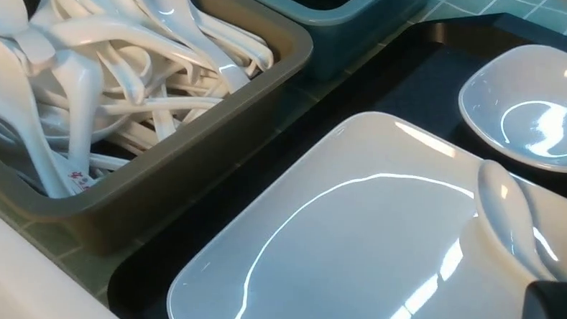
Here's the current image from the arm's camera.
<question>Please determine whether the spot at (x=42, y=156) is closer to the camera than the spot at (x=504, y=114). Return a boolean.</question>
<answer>True</answer>
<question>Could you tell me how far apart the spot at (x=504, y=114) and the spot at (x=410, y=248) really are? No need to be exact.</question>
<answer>6 inches.</answer>
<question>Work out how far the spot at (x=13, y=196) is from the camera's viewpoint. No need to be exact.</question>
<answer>15 inches.</answer>
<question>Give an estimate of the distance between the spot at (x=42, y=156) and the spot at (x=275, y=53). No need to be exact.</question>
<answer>7 inches.</answer>
